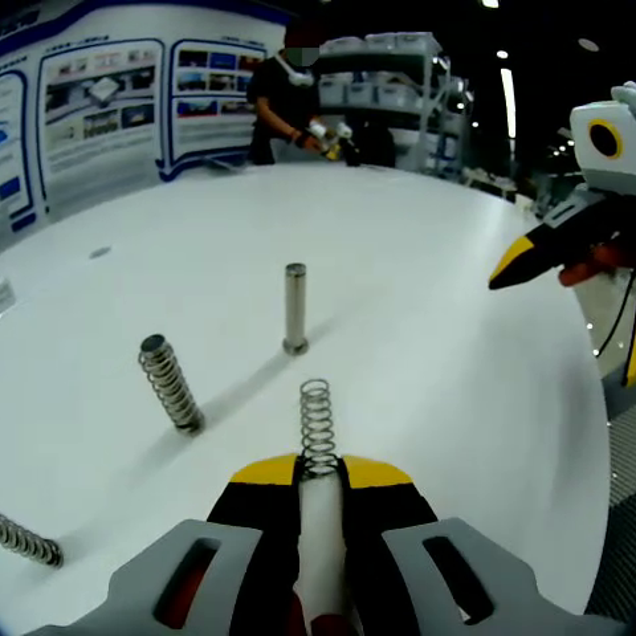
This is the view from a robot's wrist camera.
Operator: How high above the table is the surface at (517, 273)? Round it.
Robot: 6 centimeters
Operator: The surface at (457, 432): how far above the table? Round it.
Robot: 0 centimeters
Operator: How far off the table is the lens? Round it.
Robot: 13 centimeters
